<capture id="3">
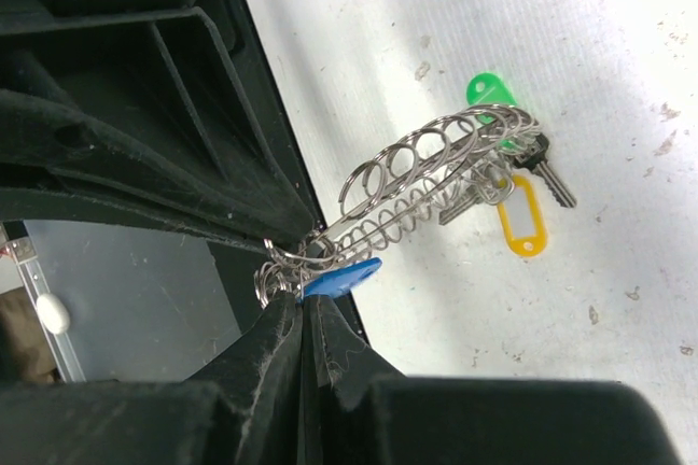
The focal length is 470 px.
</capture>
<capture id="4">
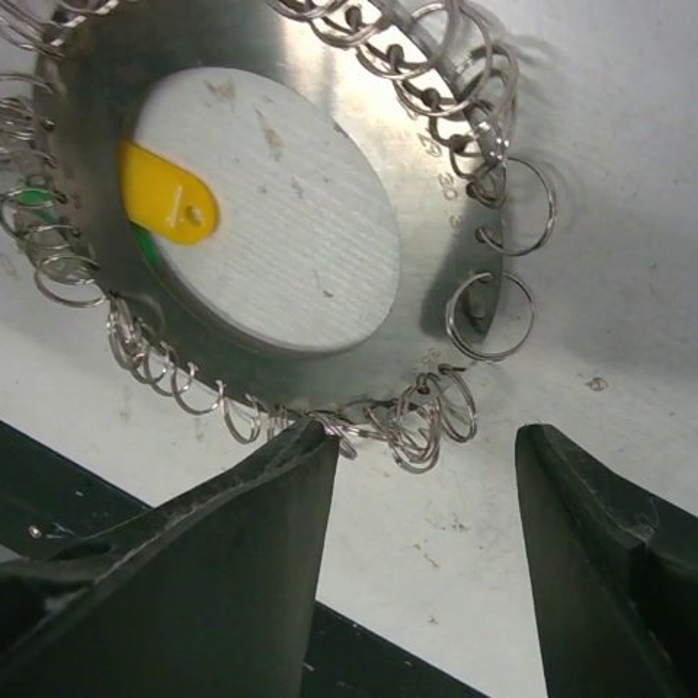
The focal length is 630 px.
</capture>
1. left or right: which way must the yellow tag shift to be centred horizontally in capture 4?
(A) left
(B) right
B
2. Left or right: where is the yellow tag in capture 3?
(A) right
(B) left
A
